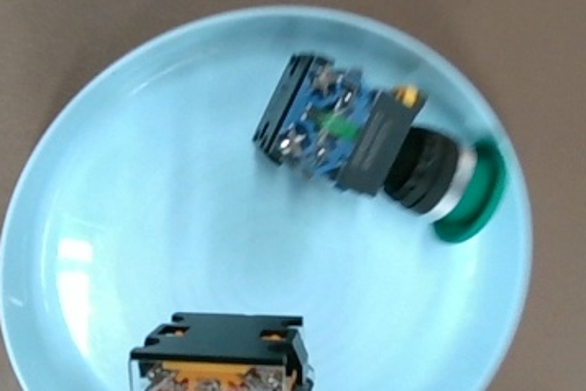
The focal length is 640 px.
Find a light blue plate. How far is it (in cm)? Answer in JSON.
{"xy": [148, 214], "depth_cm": 21.8}
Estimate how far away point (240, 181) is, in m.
0.22
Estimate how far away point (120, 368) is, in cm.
23.3
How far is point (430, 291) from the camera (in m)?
0.25
